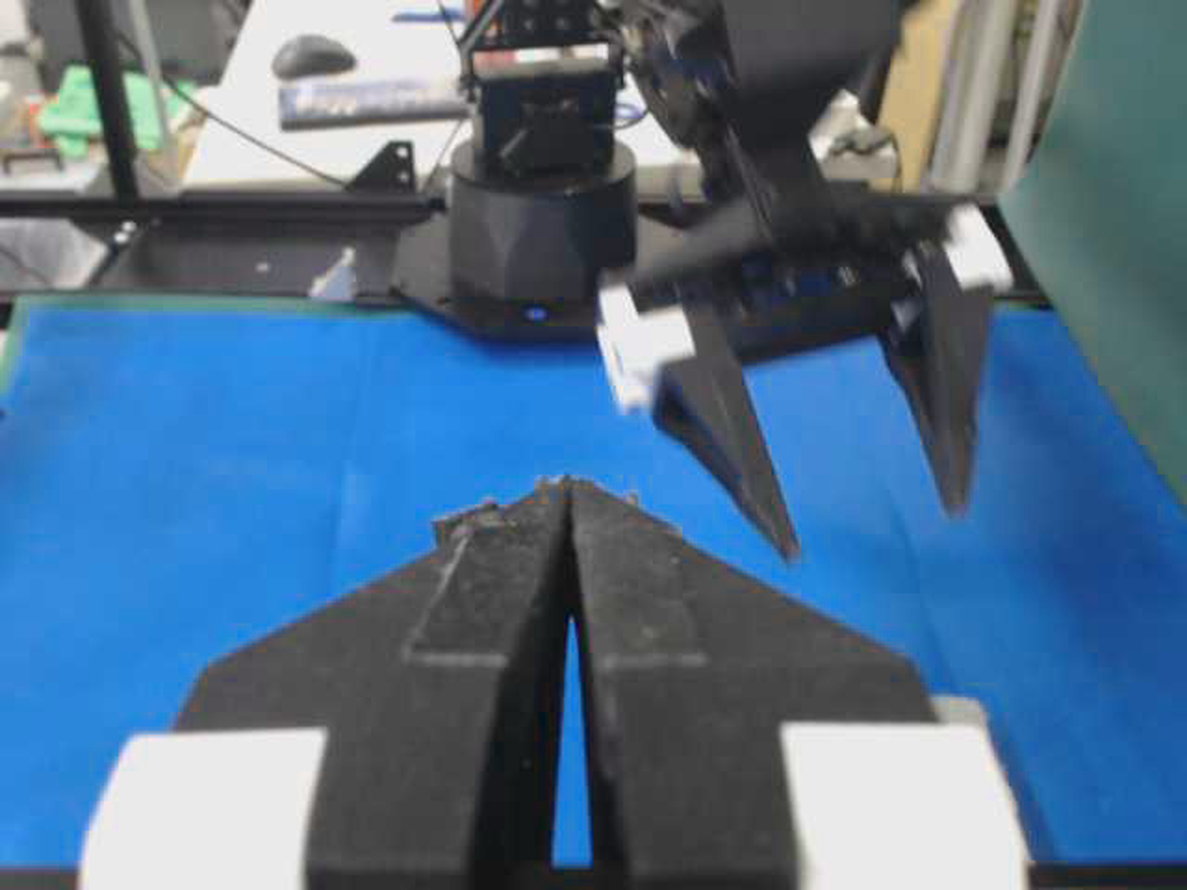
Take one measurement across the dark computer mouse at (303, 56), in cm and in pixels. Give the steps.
Actual size ~ 8.6 cm
Endpoints: (272, 61), (349, 50)
Apparent size = sqrt((349 - 272)**2 + (61 - 50)**2) = 78 px
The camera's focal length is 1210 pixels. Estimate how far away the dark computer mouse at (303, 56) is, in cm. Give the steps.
Distance from the camera = focal length * actual size / apparent size = 1210 * 8.6 / 78 = 133.4 cm
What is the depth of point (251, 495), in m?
0.627
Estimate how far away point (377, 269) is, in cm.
84.2
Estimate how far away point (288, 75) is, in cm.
134.5
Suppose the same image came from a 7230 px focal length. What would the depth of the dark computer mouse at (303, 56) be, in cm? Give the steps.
Distance from the camera = focal length * actual size / apparent size = 7230 * 8.6 / 78 = 797.2 cm
